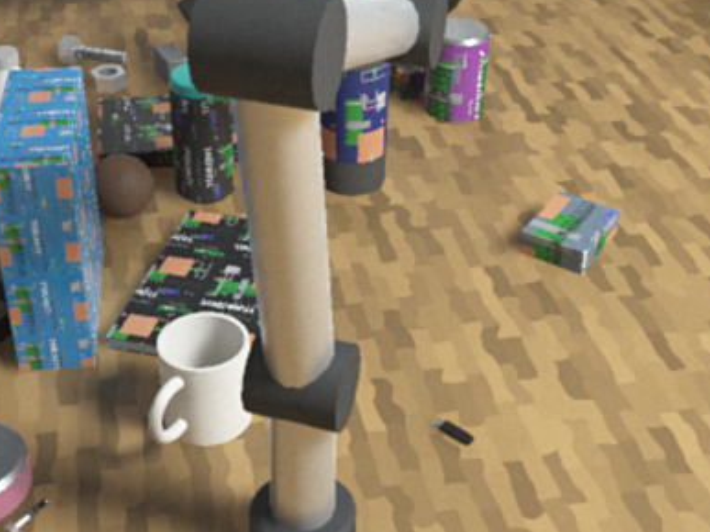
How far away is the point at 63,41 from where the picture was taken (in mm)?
1432

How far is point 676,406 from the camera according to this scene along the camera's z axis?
951mm

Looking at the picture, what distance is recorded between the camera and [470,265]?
1.110 m

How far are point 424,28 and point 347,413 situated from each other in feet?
0.902

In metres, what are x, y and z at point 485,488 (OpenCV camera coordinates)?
(0.100, 0.171, 0.871)

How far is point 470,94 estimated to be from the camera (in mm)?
1323

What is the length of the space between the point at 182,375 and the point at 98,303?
0.205 m

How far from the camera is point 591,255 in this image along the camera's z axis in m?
1.109

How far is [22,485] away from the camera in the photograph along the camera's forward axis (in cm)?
84.0

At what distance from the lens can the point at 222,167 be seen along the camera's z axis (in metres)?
1.167

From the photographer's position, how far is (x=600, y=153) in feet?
4.256

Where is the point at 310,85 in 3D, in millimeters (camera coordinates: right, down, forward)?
(-21, -85, 521)
